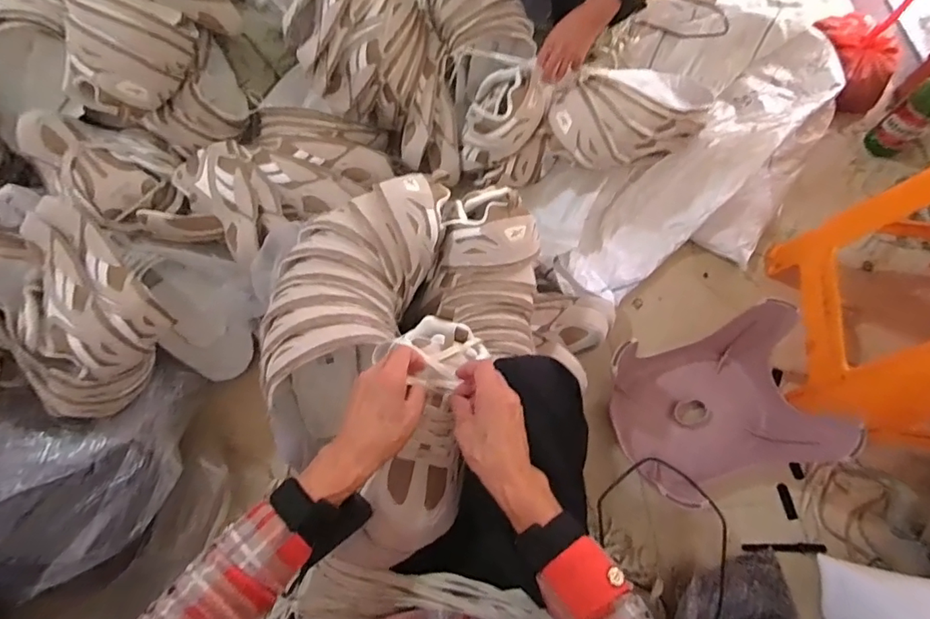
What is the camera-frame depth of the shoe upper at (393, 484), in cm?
54.1
